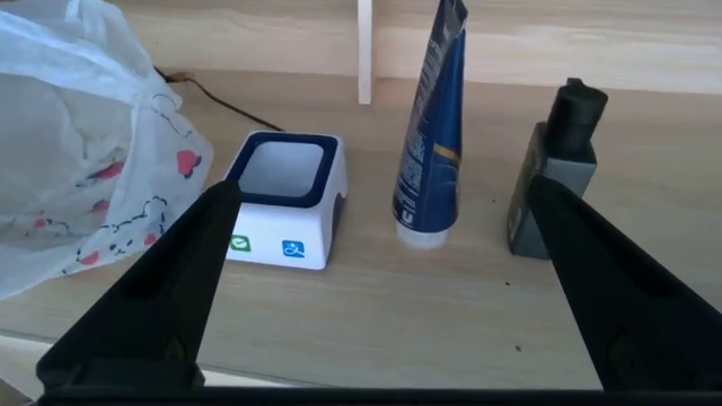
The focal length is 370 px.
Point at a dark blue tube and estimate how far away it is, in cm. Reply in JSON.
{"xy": [426, 182], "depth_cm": 25.6}
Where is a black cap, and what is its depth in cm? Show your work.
Position in the image: (578, 108)
Endpoints: (560, 152), (586, 86)
Size in pixels = sqrt((586 - 560)^2 + (152 - 86)^2) = 71 px
Physical size: about 4.6 cm
Distance = focal length * physical size / size in pixels = 370 * 4.6 / 71 = 24.0 cm
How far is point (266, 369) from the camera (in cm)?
23.9
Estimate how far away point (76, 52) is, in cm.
35.3
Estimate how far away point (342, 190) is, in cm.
34.2
